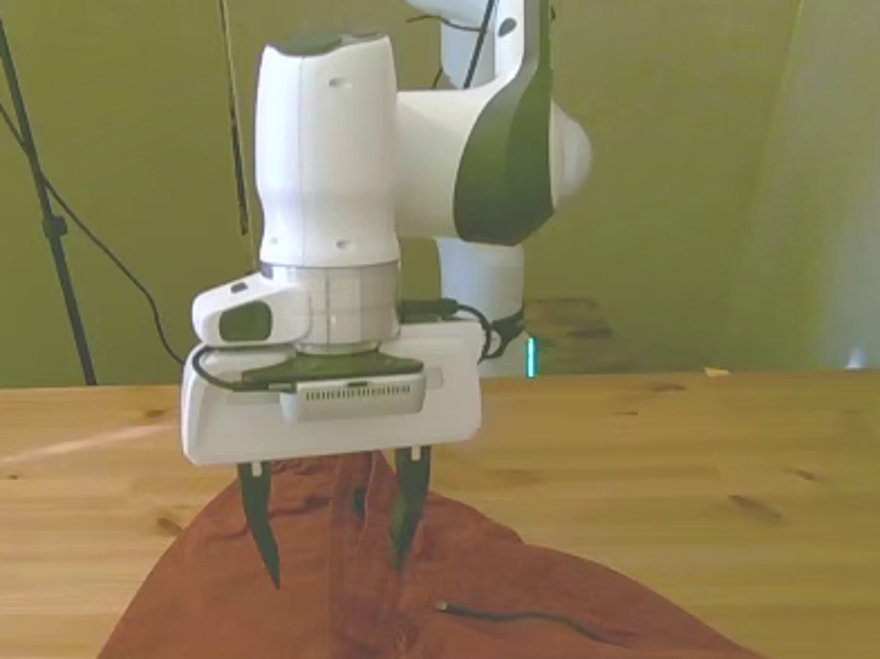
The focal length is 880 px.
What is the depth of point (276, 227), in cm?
51.6
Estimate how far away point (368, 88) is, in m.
0.482
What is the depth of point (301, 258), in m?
0.508
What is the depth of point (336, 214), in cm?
49.9
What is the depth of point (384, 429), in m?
0.575
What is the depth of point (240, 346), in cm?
52.8
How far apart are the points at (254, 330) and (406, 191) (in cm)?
13.8
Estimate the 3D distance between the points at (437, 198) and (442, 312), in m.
0.072
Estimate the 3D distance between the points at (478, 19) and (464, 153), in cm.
19.0
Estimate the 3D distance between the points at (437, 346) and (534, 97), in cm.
16.3
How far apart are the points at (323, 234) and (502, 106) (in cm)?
14.2
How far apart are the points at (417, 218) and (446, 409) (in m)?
0.126
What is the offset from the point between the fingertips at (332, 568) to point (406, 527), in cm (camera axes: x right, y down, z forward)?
5.2, -3.0, -1.1
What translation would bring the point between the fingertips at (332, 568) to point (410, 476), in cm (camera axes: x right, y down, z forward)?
5.4, -6.6, -2.4
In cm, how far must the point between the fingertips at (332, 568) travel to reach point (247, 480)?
9.7
